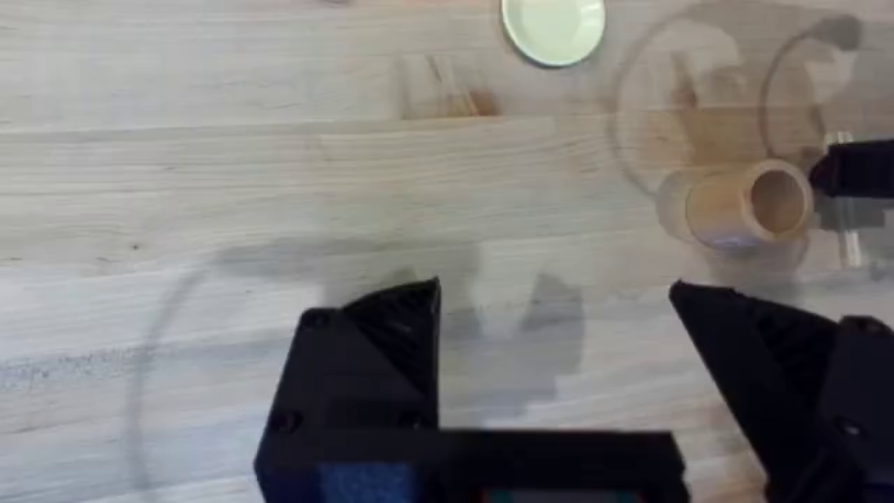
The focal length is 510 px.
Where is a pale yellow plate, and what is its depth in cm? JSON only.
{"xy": [553, 27], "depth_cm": 37.9}
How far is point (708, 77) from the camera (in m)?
0.407
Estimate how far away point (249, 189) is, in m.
0.337
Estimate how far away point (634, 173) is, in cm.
39.3
